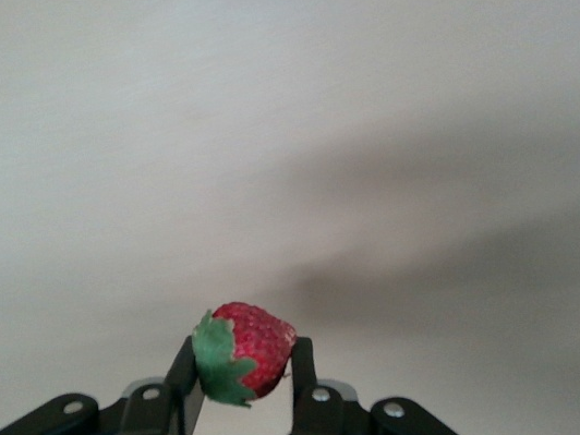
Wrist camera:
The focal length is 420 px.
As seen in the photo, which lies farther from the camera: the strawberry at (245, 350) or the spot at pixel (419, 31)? I'd go with the spot at pixel (419, 31).
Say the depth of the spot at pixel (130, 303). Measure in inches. It's roughly 9.0 inches from the lens.
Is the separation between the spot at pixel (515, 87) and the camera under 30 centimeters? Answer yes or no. yes
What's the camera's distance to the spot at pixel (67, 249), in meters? Around 0.225 meters.
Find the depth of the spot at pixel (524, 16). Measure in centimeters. I'd estimate 18.0 centimeters.
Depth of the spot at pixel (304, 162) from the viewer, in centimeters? It's about 20.3 centimeters away.
